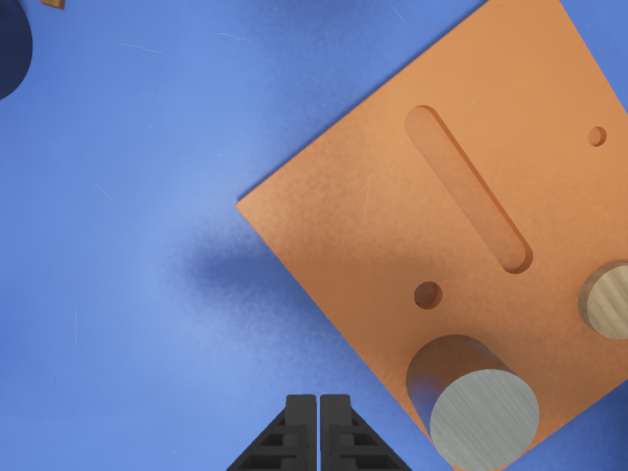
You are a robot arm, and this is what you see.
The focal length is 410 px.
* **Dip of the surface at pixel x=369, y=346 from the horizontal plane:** 0 deg
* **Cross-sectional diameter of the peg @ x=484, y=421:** 2 in
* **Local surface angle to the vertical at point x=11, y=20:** 2 deg
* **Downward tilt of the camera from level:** 80 deg
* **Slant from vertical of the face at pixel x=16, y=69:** 2 deg
